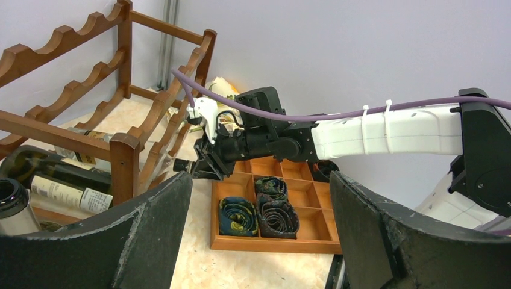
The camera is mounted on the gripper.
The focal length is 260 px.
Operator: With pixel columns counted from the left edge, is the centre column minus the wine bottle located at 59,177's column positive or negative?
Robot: Positive
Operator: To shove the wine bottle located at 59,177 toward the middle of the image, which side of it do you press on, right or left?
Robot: Left
